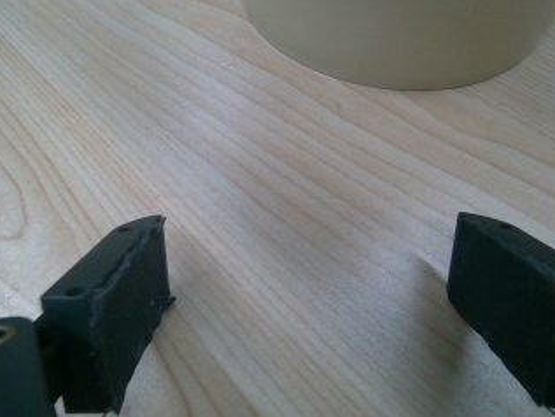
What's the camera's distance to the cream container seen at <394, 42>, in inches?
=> ~4.9 in
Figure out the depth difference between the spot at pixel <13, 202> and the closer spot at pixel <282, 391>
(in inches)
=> ~1.0 in
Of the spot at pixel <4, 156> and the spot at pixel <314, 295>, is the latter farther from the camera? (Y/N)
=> N
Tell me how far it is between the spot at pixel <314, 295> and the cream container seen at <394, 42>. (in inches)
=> ~3.3 in
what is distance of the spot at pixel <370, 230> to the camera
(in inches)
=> ~4.4 in
